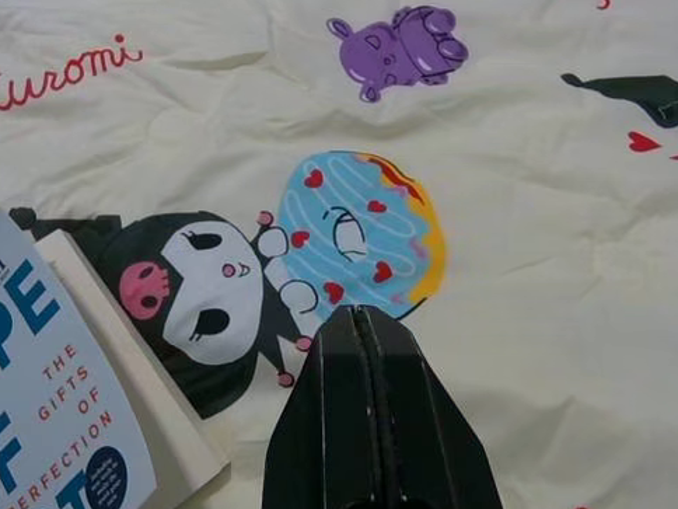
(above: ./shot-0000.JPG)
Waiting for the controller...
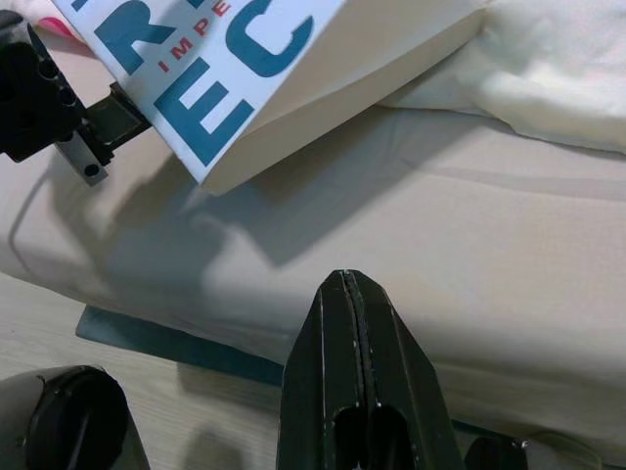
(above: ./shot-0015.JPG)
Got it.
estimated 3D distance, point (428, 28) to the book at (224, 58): 7.0cm
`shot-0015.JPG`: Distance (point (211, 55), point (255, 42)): 1.8cm
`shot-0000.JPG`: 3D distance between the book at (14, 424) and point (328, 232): 21.8cm
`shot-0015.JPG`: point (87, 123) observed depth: 15.8cm
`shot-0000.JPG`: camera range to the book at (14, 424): 32.2cm
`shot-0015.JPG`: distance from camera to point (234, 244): 17.1cm
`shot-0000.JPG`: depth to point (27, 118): 42.6cm
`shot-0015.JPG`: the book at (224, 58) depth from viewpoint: 13.5cm
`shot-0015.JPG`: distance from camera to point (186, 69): 14.3cm
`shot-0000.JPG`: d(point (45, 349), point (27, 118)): 20.0cm
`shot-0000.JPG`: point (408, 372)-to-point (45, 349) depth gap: 23.6cm
